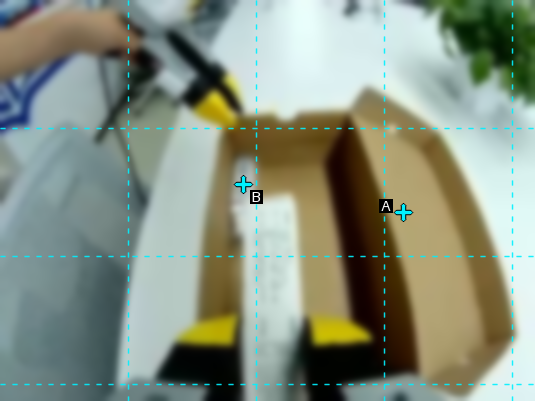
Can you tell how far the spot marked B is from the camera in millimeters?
Close to 315mm.

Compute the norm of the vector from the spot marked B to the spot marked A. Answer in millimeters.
That's roughly 182mm.

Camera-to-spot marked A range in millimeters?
I'd say 223mm.

